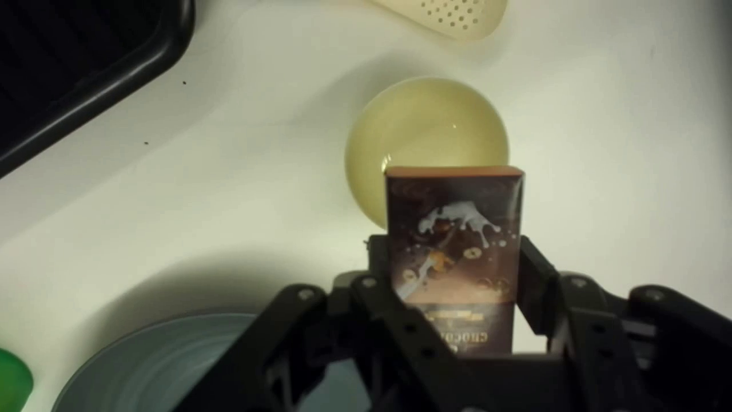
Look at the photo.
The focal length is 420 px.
Q1. Is the small bowl at (423, 126) nearer to the camera than the brown box at (457, 254), or the other way round?
A1. the brown box

Q2. For the log: distance between the point at (144, 148) and the small bowl at (423, 126)?
A2. 6.1 inches

Q3. Seen from the camera, which is farther off, the point at (528, 245) or the point at (287, 97)?
A3. the point at (287, 97)

Q4. I want to know how far the brown box at (457, 254) is from the point at (528, 245).
A4. 1.1 inches

